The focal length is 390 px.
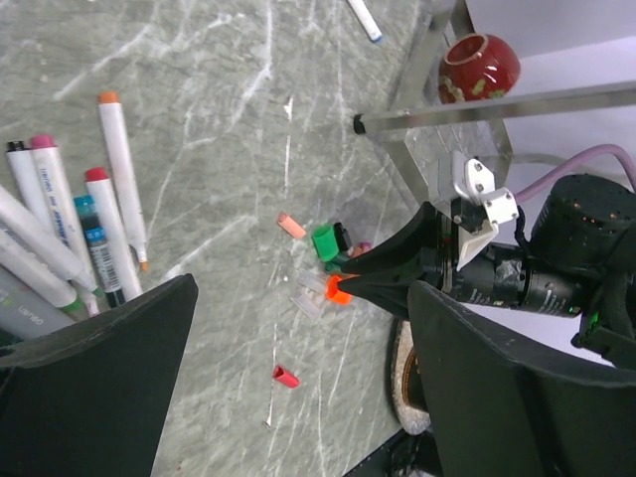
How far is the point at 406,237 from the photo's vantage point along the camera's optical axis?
343mm

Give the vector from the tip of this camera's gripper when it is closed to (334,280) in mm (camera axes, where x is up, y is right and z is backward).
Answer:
(-26, 26, -284)

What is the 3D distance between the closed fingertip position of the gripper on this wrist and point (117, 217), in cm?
14.7

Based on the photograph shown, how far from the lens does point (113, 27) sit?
23.6cm

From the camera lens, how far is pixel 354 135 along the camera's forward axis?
45.5cm

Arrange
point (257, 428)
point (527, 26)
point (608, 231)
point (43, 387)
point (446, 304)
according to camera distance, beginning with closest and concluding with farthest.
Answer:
point (43, 387)
point (446, 304)
point (608, 231)
point (257, 428)
point (527, 26)

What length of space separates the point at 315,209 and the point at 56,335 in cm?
32.7

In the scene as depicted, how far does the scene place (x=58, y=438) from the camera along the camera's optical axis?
0.240ft

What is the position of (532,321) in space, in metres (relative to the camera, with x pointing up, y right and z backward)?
(-0.167, 0.447, -0.801)

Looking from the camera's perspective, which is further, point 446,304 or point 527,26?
point 527,26

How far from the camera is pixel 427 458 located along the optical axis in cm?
62.2

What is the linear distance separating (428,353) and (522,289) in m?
0.228

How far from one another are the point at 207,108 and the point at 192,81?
0.83 inches

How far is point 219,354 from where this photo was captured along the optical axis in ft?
1.043

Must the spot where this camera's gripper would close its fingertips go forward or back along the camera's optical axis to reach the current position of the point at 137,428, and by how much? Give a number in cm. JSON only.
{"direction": "back", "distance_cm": 4.5}

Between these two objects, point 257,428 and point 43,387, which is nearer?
point 43,387

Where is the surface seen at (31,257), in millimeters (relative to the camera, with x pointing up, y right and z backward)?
(-8, -143, -193)

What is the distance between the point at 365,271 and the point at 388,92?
26.0cm

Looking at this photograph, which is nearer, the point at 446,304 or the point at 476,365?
the point at 476,365

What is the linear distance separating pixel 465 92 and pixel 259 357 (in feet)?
1.466

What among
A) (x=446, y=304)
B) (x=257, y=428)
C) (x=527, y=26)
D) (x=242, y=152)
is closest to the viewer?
(x=446, y=304)

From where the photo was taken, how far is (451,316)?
0.104 metres

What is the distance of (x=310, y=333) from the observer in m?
0.413

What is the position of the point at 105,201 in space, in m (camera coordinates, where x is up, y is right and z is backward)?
(0.024, -0.125, -0.229)

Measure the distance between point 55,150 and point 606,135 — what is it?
886 mm

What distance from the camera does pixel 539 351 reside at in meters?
0.082

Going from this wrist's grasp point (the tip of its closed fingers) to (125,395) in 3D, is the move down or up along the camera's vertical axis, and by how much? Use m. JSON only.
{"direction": "down", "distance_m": 0.021}
